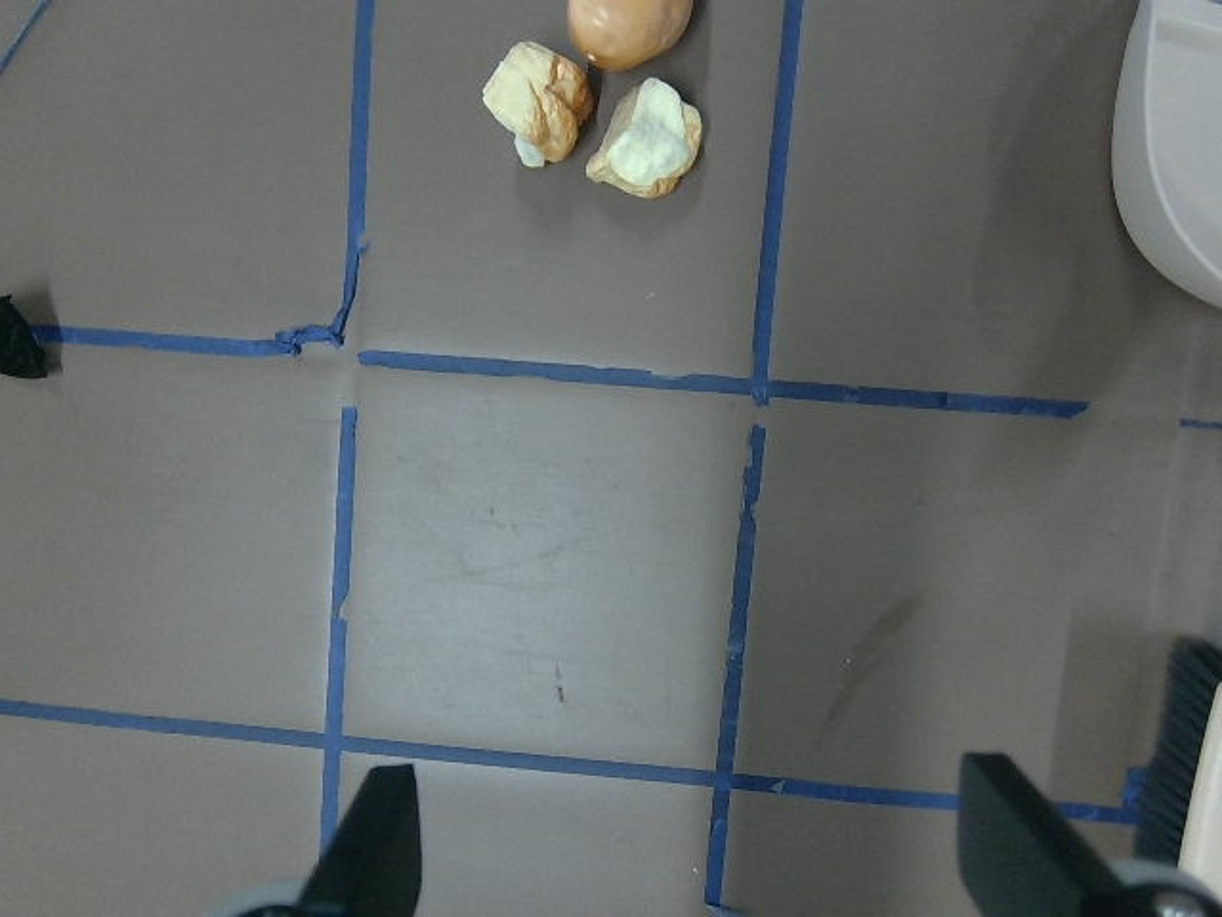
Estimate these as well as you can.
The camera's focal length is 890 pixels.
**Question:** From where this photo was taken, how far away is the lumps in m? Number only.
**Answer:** 0.461

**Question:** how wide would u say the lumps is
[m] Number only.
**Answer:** 0.053

